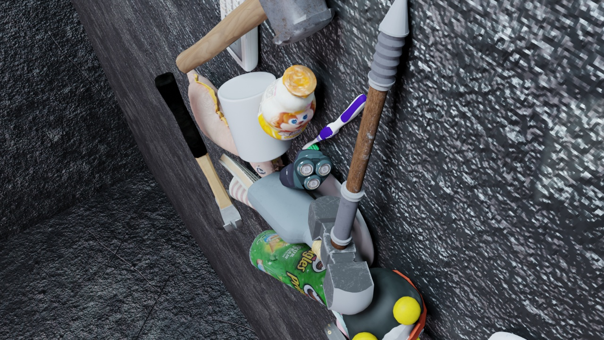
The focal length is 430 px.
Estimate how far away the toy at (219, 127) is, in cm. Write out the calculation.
Opposite edges: (187, 73), (275, 171)
Real size across the view ~ 22.7 cm
Size in the image = sqrt((275 - 187)**2 + (171 - 73)**2) = 132 px
Depth = focal length * real size / size in the image = 430 * 22.7 / 132 = 73.9 cm
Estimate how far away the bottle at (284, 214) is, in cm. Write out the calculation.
Opposite edges: (253, 183), (312, 246)
Real size across the view ~ 12.3 cm
Size in the image = sqrt((312 - 253)**2 + (246 - 183)**2) = 86 px
Depth = focal length * real size / size in the image = 430 * 12.3 / 86 = 61.5 cm
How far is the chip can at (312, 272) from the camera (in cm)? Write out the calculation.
Opposite edges: (252, 243), (372, 298)
Real size across the view ~ 19.9 cm
Size in the image = sqrt((372 - 252)**2 + (298 - 243)**2) = 132 px
Depth = focal length * real size / size in the image = 430 * 19.9 / 132 = 64.8 cm
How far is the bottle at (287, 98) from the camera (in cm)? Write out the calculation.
Opposite edges: (291, 66), (291, 139)
Real size across the view ~ 8.4 cm
Size in the image = 139 - 66 = 73 px
Depth = focal length * real size / size in the image = 430 * 8.4 / 73 = 49.5 cm
